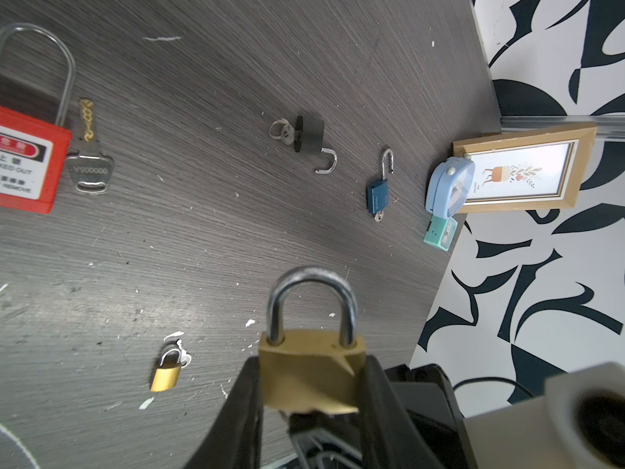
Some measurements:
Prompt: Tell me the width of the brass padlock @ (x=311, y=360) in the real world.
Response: 3.5 cm.

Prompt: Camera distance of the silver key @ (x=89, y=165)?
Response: 16.3 cm.

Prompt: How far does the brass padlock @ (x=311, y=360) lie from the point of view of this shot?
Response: 8.3 cm.

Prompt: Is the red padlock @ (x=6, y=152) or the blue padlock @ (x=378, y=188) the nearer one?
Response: The red padlock.

